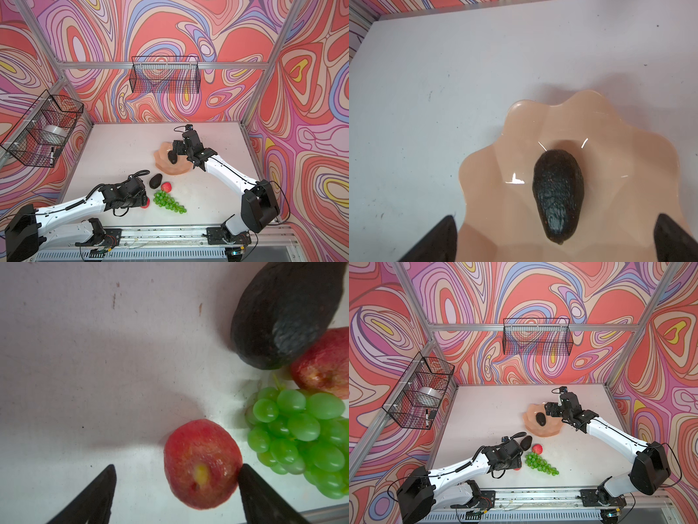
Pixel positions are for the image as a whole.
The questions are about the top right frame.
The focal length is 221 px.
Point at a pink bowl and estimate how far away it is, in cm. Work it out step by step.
Position in the image: (641, 150)
Endpoints: (463, 194), (678, 194)
Apparent span = 678 - 463 = 215 px
Physical span ≈ 23.4 cm
Distance from the camera = focal length × physical span / apparent span = 221 × 23.4 / 215 = 24.1 cm
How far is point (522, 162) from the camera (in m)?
0.29
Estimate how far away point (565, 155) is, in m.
0.26
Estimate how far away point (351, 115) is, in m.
0.48
